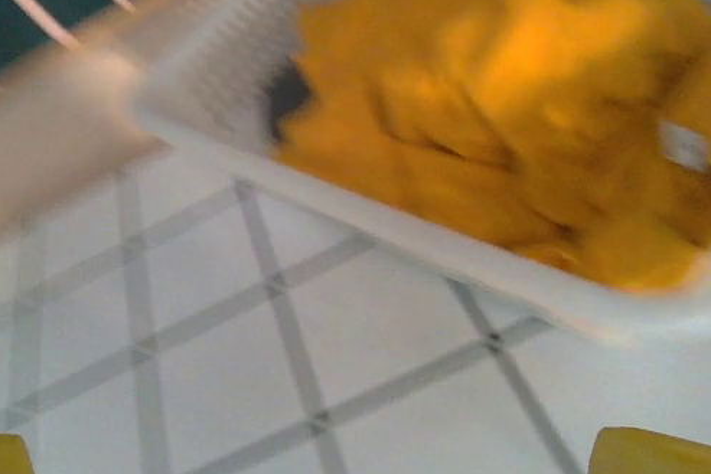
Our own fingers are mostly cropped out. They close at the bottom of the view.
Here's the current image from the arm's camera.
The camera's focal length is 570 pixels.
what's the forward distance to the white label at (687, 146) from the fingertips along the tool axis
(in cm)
14.1 cm
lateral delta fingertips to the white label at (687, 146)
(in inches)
5.7 in right
